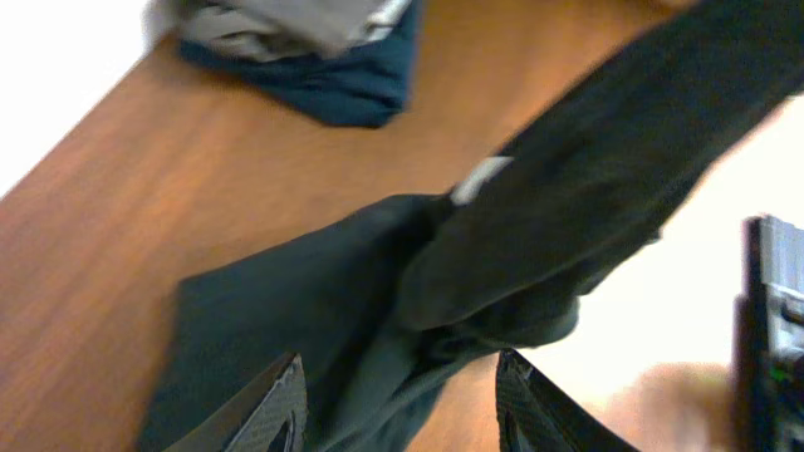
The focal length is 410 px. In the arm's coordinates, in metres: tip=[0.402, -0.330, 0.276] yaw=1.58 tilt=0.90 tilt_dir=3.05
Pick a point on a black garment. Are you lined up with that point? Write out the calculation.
Black garment: pixel (303, 296)
Spot straight below the gripper: (359, 404)
Gap right in the picture ≈ -0.056 m
Gap up in the picture ≈ 0.091 m
Picture right, in the arm's axes = (cos(yaw), sin(yaw)) = (cos(1.58), sin(1.58)) = (-0.009, 1.000)
Picture up, in the arm's axes = (-sin(yaw), cos(yaw)) = (-1.000, -0.009)
Move = gap right × picture right + gap up × picture up = -0.056 × (-0.009, 1.000) + 0.091 × (-1.000, -0.009) = (-0.090, -0.057) m
Goal = tip + move = (0.402, -0.330) + (-0.090, -0.057) = (0.312, -0.387) m
Distance to move = √((-0.090)² + (-0.057)²) = 0.107 m
Lined up (within 0.02 m)? 0.107 ≥ 0.02, so no
